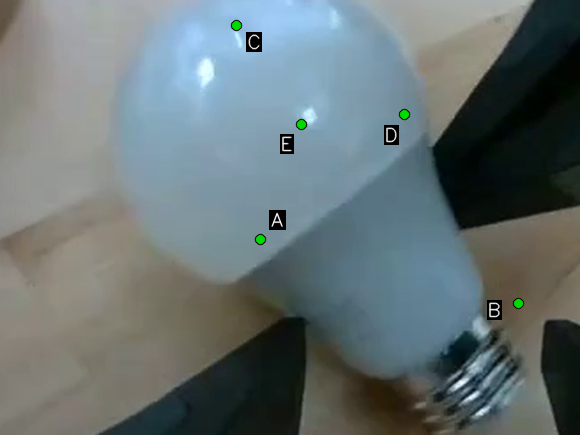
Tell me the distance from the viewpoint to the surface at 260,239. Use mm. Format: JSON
{"value_mm": 97}
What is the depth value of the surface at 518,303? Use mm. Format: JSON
{"value_mm": 134}
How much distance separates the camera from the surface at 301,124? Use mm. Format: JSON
{"value_mm": 93}
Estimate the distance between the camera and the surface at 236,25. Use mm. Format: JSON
{"value_mm": 97}
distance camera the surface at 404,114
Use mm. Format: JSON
{"value_mm": 99}
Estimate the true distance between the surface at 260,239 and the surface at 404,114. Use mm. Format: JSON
{"value_mm": 33}
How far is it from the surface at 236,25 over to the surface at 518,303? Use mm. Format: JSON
{"value_mm": 91}
